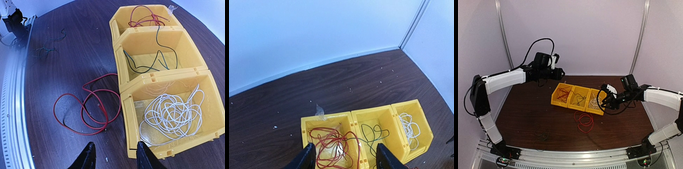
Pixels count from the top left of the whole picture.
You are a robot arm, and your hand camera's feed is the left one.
Only counting the approach direction, the white coil seen at 172,114 is forward of the fingertip plane by 0.114 metres.
In the left-right direction, the white coil seen at 172,114 is displaced from the claw by 0.117 metres to the right.
